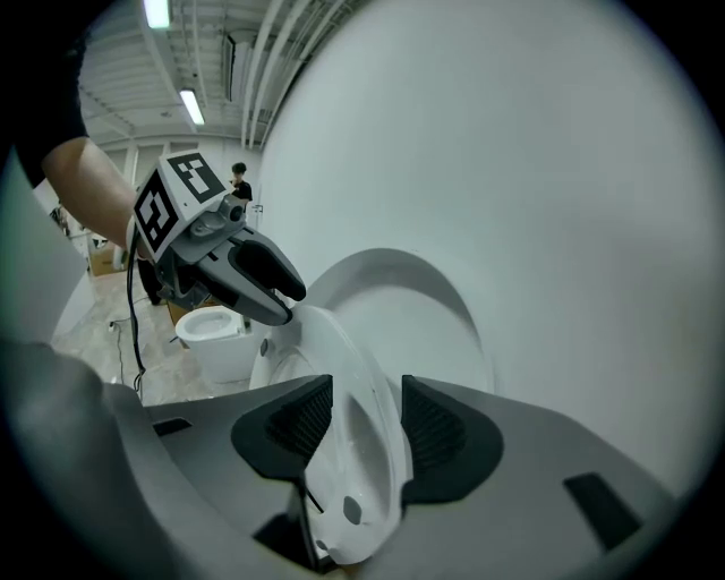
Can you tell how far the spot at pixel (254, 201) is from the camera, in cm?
Around 273.4 cm
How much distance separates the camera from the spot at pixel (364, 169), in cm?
Around 33.2 cm
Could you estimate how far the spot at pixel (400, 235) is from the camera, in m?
Around 0.262 m
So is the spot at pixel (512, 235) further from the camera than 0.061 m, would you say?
Yes
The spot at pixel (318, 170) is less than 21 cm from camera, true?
No
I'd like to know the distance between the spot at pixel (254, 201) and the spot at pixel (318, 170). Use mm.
Around 3241 mm
